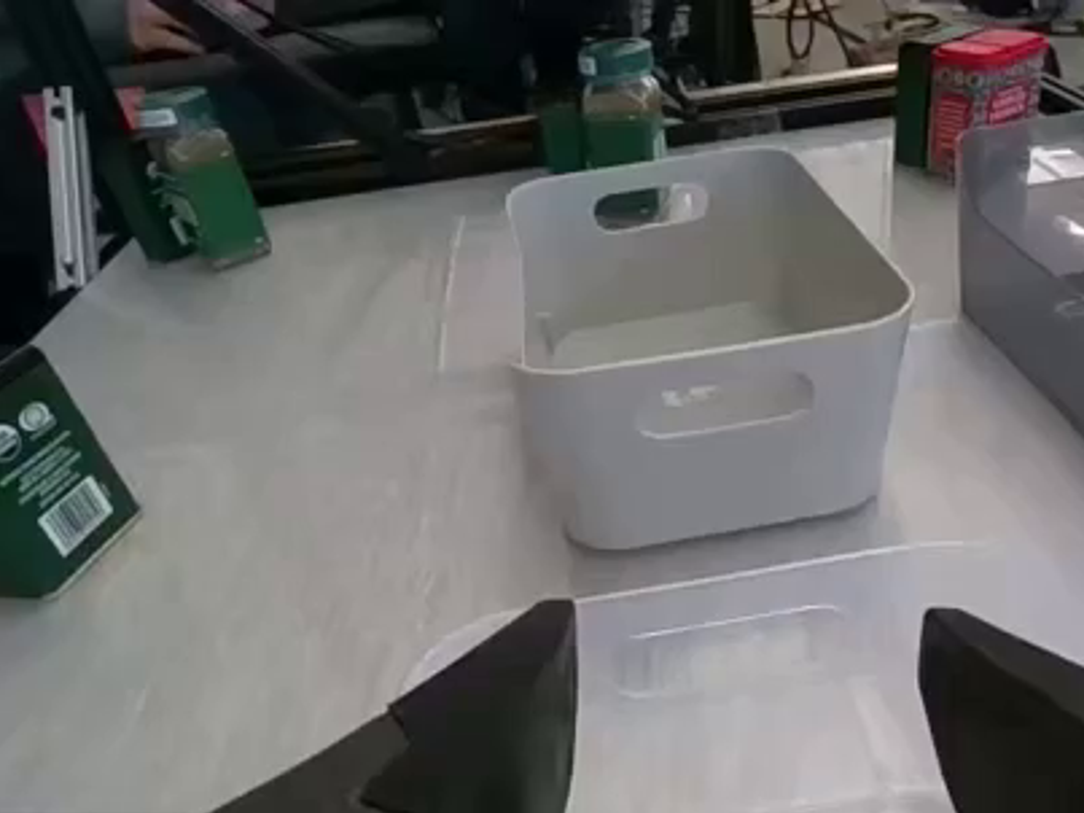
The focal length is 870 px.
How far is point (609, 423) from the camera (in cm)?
28.7
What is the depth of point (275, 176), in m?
0.73
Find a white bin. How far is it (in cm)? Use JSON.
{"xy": [719, 313], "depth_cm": 46.9}
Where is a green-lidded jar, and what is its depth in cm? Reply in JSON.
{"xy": [205, 187], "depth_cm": 57.2}
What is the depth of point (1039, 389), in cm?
37.8
